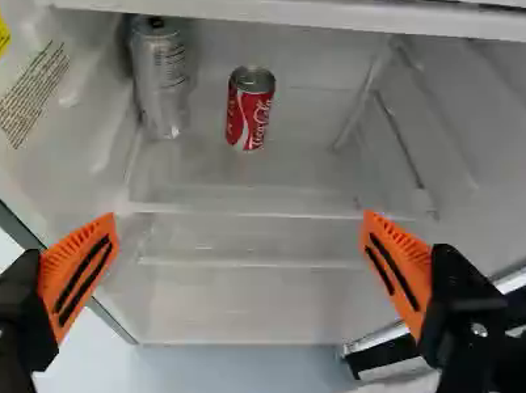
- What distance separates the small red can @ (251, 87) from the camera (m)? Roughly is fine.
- About 0.36 m.
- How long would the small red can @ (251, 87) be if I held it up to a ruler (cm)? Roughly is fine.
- About 11 cm.
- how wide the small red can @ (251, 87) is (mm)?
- 51 mm wide.
